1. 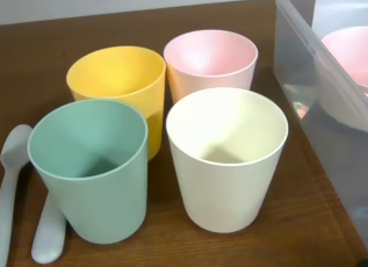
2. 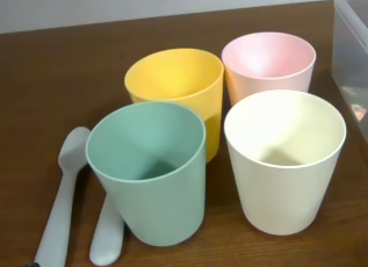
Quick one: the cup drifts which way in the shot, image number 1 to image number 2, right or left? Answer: right
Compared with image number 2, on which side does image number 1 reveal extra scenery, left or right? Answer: right
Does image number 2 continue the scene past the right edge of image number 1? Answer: no
